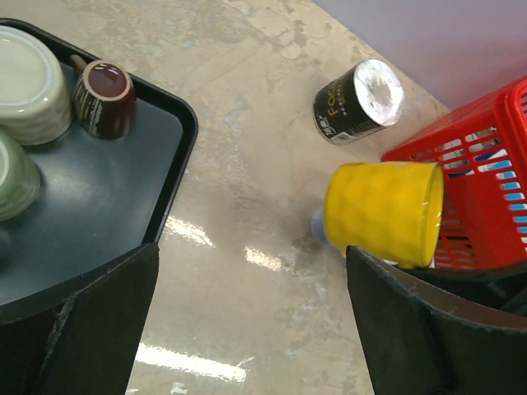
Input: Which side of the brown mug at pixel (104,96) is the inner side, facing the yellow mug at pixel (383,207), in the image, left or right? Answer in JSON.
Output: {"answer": "right"}
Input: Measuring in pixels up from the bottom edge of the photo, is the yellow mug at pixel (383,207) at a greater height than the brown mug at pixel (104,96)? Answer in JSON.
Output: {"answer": "no"}
